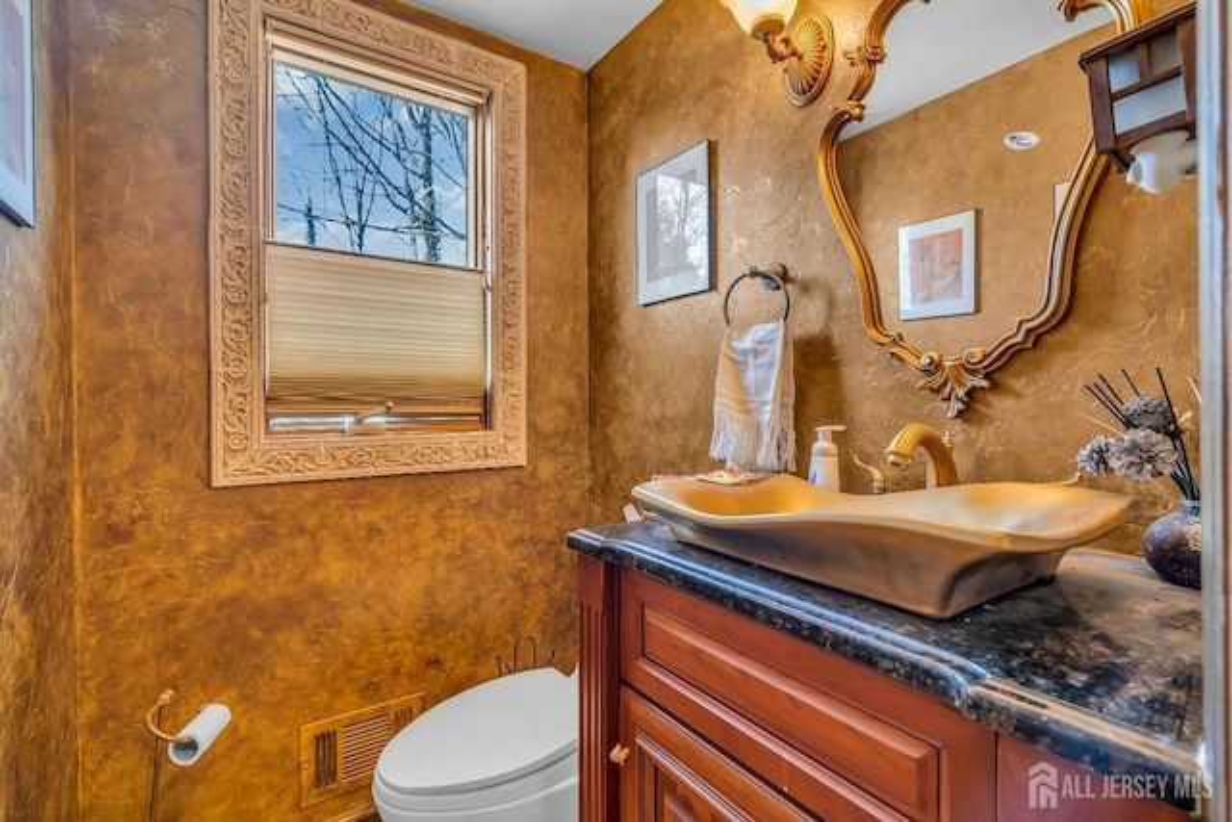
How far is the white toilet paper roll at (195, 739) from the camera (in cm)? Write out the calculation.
Opposite edges: (227, 706), (172, 763)
Real size ≈ 17.8 cm
Apparent size = √((227 - 172)² + (763 - 706)²) = 79 px
Focal length ≈ 540 px
Distance from the camera = focal length × real size / apparent size = 540 × 17.8 / 79 = 121.7 cm
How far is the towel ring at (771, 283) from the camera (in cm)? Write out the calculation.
Opposite edges: (722, 299), (791, 299)
Real size ≈ 15.8 cm
Apparent size = 791 - 722 = 69 px
Distance from the camera = focal length × real size / apparent size = 540 × 15.8 / 69 = 123.7 cm
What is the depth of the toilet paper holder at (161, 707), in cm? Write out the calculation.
Opposite edges: (164, 690), (180, 743)
Real size ≈ 13.4 cm
Apparent size = √((180 - 164)² + (743 - 690)²) = 55 px
Distance from the camera = focal length × real size / apparent size = 540 × 13.4 / 55 = 131.6 cm
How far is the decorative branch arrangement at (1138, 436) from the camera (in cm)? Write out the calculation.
Opposite edges: (1085, 384), (1199, 501)
Real size ≈ 19.3 cm
Apparent size = √((1199 - 1085)² + (501 - 384)²) = 163 px
Distance from the camera = focal length × real size / apparent size = 540 × 19.3 / 163 = 63.9 cm
